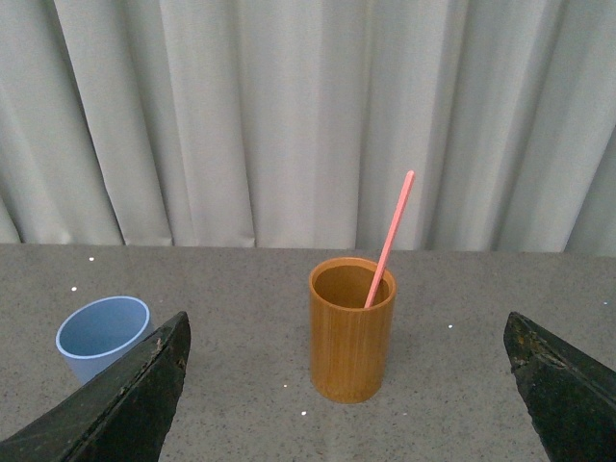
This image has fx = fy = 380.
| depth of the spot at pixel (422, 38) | 49.6 cm |
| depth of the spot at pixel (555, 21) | 51.0 cm |
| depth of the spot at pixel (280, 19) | 48.7 cm |
